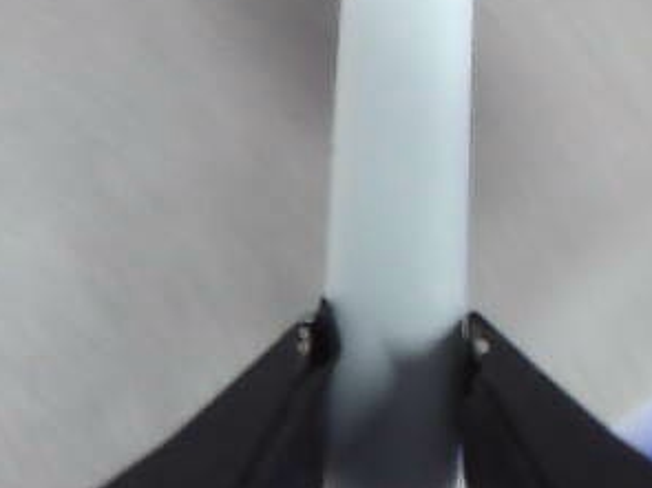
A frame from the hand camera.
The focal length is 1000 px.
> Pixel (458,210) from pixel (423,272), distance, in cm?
0.9cm
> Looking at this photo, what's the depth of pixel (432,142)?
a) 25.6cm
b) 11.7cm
b
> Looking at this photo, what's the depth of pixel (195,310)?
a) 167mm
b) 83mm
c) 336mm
c
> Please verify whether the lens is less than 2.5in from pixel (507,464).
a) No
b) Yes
a
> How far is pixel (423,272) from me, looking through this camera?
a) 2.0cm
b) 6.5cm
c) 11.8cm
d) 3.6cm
c
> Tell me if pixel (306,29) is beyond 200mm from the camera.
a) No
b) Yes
b
